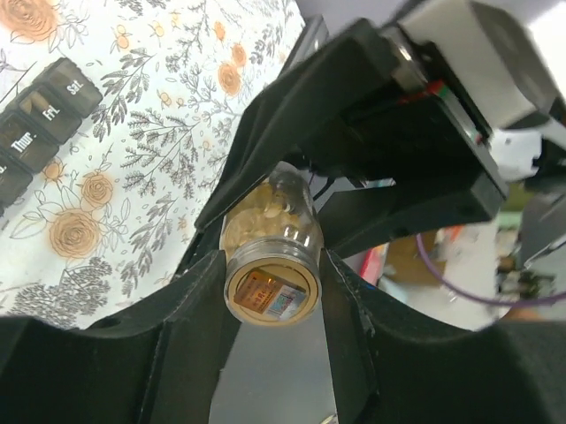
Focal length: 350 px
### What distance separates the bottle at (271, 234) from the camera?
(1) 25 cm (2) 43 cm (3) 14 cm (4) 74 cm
3

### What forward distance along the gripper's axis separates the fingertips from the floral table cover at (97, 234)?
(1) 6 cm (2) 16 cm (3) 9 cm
3

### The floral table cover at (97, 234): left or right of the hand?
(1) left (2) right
1

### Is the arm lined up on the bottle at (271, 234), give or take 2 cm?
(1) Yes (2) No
1

